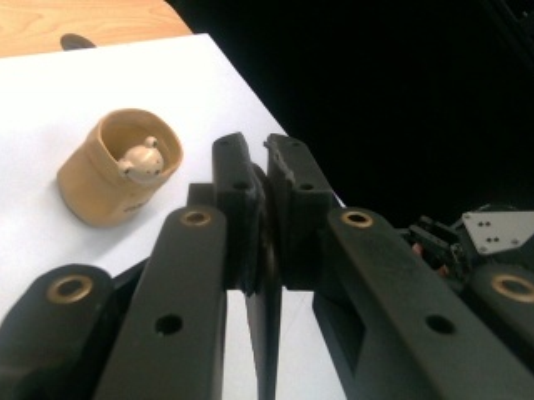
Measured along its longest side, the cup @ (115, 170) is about 10.8 cm.
